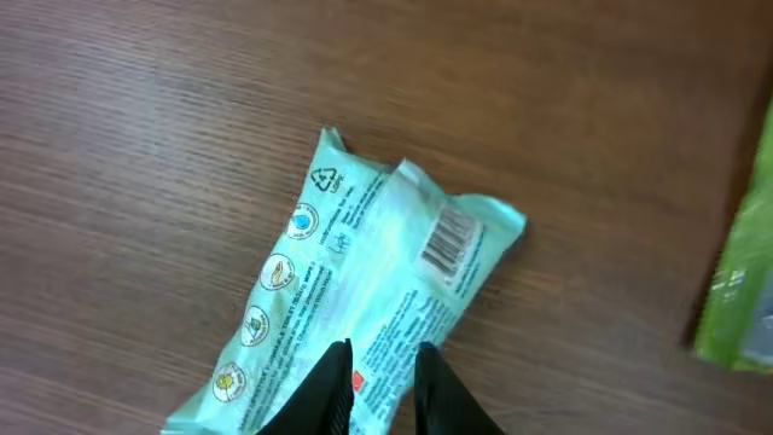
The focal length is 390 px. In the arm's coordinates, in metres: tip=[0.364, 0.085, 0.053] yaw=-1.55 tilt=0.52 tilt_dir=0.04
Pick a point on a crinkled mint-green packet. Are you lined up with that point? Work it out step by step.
Crinkled mint-green packet: at (362, 315)
Spot straight below the gripper: (383, 330)
Offset right in the image ≈ -0.007 m
Offset up in the image ≈ 0.004 m
Image right, in the arm's axes = (cos(yaw), sin(yaw)) = (cos(-1.55), sin(-1.55)) = (0.021, -1.000)
Image up, in the arm's axes = (-sin(yaw), cos(yaw)) = (1.000, 0.021)
Move = offset right × image right + offset up × image up = -0.007 × (0.021, -1.000) + 0.004 × (1.000, 0.021) = (0.004, 0.007) m
Goal = tip + move = (0.364, 0.085) + (0.004, 0.007) = (0.368, 0.092) m
Distance to move = √(0.004² + 0.007²) = 0.008 m
Lined up (within 0.02 m)? 0.008 < 0.02, so yes
